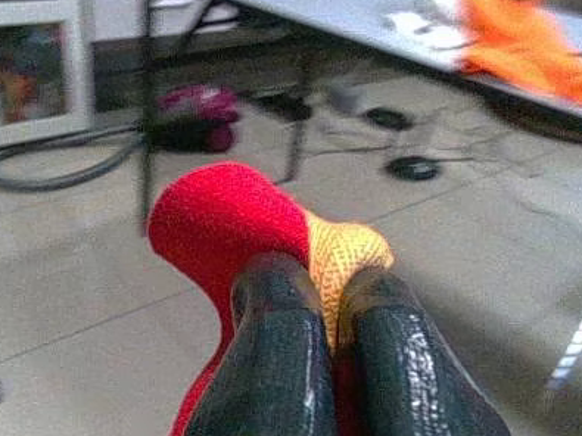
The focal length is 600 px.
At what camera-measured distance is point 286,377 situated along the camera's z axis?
6.2 cm

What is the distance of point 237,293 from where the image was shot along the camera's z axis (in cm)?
9.1

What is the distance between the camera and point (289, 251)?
9.8cm

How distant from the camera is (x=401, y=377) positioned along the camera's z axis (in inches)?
2.52

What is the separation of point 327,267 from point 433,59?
80.5 centimetres

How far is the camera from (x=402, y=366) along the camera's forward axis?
0.065 metres

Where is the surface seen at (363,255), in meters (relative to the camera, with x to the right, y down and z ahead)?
(0.011, 0.006, 0.096)

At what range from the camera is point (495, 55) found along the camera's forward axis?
0.796 m

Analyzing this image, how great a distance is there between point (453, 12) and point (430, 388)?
979 millimetres

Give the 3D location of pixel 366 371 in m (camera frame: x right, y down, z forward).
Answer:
(0.008, 0.018, 0.068)

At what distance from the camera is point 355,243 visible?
0.319ft

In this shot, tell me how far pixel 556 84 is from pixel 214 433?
2.610 feet

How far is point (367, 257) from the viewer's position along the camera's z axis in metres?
0.095

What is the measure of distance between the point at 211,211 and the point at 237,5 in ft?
3.153

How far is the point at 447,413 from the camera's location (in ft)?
0.198

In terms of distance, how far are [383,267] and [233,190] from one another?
0.099ft

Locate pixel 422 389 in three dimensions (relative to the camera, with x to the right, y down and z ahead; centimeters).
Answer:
(1.4, 1.8, 6.2)
